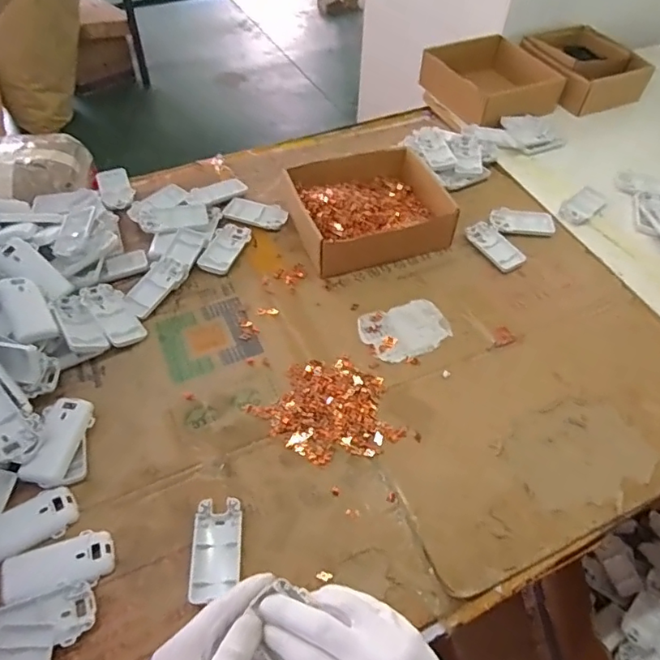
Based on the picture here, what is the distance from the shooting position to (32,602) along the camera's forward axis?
0.468m

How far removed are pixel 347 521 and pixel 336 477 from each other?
1.87 inches

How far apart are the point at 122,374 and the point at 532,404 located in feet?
1.593

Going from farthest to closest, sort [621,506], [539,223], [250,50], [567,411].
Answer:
1. [250,50]
2. [539,223]
3. [567,411]
4. [621,506]

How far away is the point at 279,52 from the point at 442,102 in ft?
5.603

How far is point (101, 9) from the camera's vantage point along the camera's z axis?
220.8 centimetres

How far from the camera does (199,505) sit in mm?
527

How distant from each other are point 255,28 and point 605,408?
2560 mm

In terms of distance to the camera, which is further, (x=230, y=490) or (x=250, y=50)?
(x=250, y=50)

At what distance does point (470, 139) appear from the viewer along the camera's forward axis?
2.982 ft

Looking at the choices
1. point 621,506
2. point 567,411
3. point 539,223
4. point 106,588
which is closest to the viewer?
point 106,588

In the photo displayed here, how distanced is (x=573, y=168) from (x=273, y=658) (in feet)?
2.748

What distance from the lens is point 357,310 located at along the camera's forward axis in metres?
0.700

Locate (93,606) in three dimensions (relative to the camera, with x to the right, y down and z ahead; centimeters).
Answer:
(-21.3, 25.0, 48.0)

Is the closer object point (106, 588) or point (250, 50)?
point (106, 588)

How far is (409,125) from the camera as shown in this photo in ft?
3.319

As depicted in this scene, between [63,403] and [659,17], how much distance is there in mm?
1385

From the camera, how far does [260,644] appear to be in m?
0.377

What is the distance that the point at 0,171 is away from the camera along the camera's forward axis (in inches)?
46.84

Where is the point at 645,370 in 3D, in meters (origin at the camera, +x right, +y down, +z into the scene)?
(0.392, 0.051, 0.648)

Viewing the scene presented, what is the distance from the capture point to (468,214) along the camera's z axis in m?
0.799

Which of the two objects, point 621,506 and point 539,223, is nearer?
point 621,506

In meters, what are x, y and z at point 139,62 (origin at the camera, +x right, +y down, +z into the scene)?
(-0.771, -1.085, 2.185)
